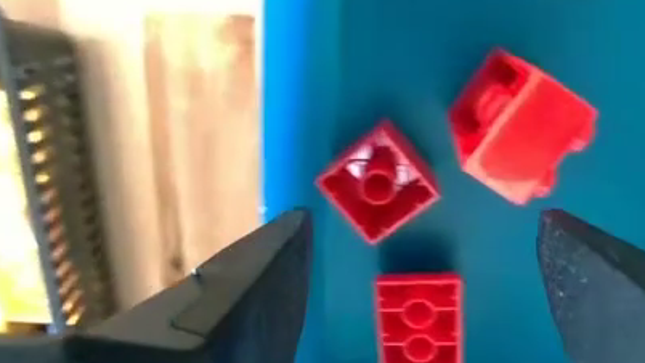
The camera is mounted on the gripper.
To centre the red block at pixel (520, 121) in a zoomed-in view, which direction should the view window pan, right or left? Right.
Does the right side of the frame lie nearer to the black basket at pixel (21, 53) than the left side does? No.
